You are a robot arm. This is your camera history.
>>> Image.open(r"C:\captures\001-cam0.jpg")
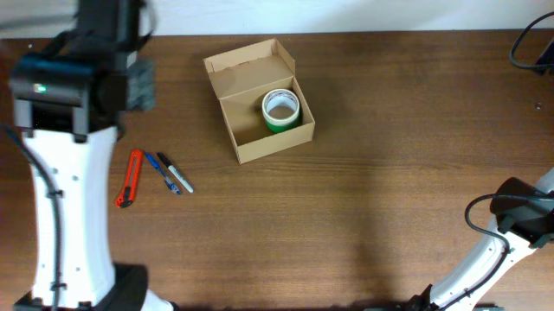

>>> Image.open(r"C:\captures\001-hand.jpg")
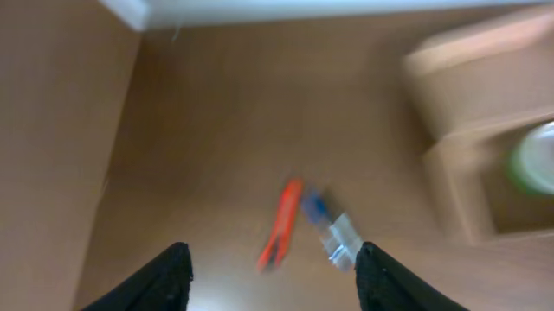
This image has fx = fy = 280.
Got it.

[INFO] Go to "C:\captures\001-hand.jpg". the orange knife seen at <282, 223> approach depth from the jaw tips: 31 centimetres
